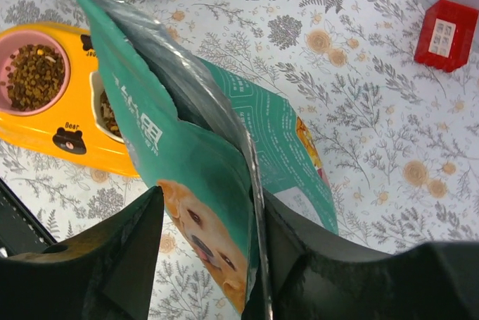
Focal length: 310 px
the kibble located at 36,69 left or right of hand: Left.
required lateral move for the teal pouch located at 177,98: Left.
end effector to the kibble located at 36,69 axial: 30.8 cm.
